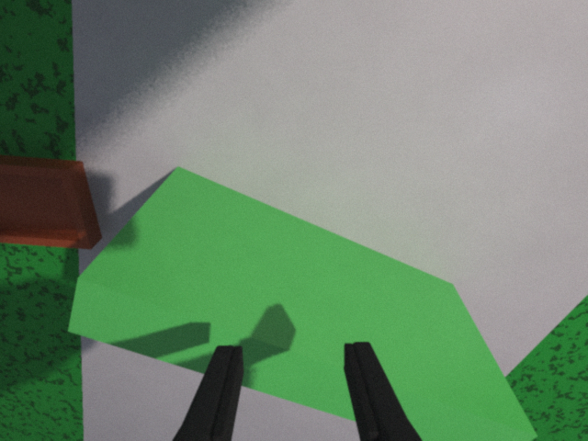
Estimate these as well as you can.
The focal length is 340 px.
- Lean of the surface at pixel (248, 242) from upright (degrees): 0
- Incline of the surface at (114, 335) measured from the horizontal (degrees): 0
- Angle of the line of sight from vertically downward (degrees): 30
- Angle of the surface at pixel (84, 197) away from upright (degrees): 0
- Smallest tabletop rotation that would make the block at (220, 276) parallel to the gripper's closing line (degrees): 26
